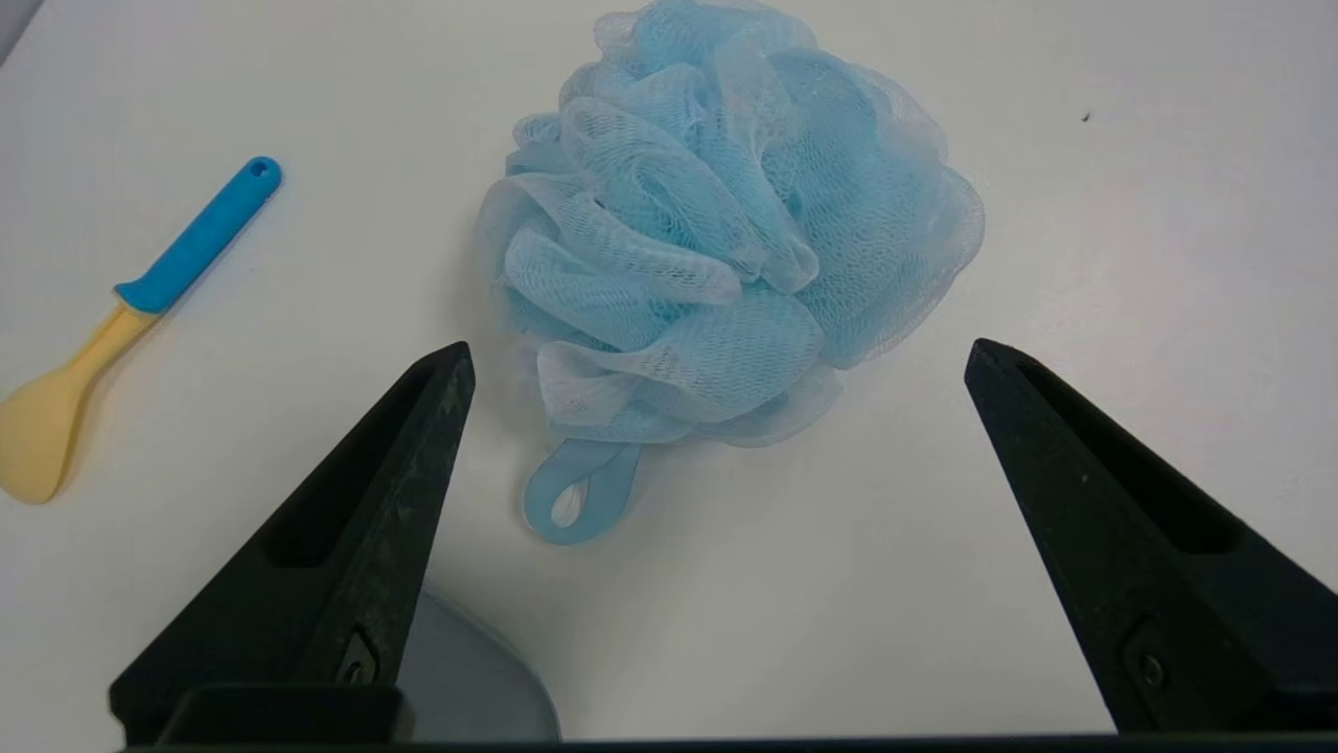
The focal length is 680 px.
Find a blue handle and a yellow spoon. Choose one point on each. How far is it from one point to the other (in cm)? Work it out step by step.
Blue handle: pixel (151, 294), depth ≈ 26.9 cm
Yellow spoon: pixel (44, 406), depth ≈ 27.3 cm
Difference across the image ≈ 6.5 cm
Depth difference = 27.3 − 26.9 = 0.4 cm
Distance = √(difference across the image² + depth difference²) = √(6.5² + 0.4²) = 6.5 cm
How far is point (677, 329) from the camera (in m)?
0.160
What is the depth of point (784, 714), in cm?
25.5
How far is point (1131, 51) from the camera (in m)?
0.247
